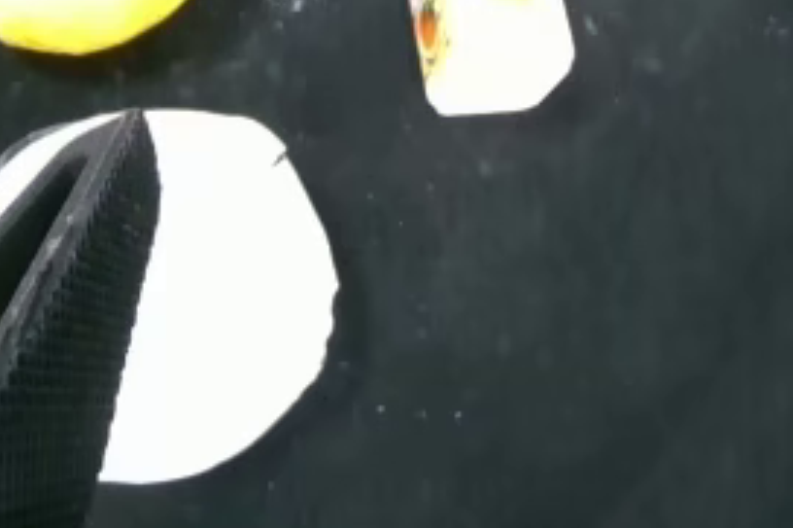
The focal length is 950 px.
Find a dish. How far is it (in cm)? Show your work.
Pixel: (228, 296)
Edge pixels: (207, 469), (252, 122)
Span in the image = √((252 - 207)² + (469 - 122)²) = 350 px
Physical span ≈ 10.1 cm
Distance from the camera = focal length × physical span / span in the image = 950 × 10.1 / 350 = 27.4 cm
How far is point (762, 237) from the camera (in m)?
0.345
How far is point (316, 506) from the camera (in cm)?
27.3
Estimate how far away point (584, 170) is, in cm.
33.6
